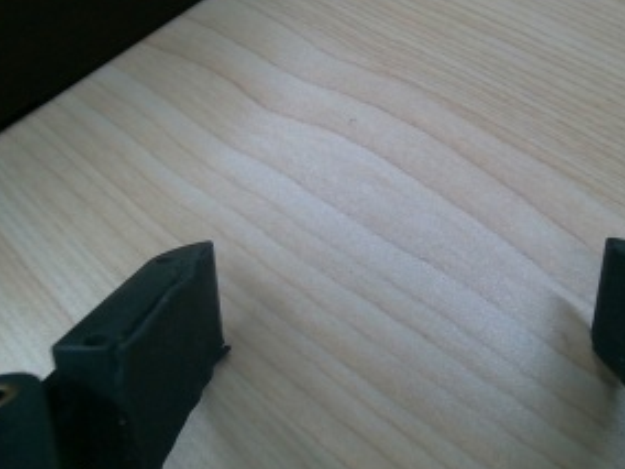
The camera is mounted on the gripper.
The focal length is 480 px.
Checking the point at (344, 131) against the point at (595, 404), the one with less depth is the point at (595, 404).
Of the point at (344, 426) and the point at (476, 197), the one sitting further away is the point at (476, 197).
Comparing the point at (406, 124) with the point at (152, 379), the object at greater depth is the point at (406, 124).
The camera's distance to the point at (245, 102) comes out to 137 millimeters.
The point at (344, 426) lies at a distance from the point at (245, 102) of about 90 millimeters.
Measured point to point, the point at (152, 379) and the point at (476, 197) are 83 millimeters apart.
